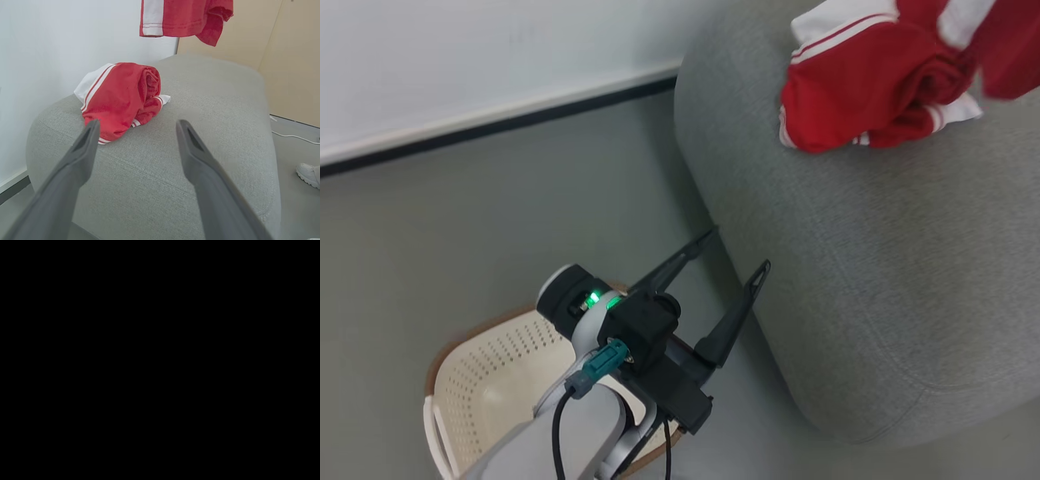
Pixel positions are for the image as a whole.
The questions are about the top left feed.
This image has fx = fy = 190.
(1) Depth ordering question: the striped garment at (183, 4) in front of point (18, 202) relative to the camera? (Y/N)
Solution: Y
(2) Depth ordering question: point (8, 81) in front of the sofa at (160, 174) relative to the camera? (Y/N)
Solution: N
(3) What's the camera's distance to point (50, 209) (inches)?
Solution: 2.3 in
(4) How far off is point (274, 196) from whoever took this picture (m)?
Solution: 0.353 m
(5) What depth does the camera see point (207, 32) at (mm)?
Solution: 337 mm
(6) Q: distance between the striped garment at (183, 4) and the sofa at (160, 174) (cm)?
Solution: 27.3 cm
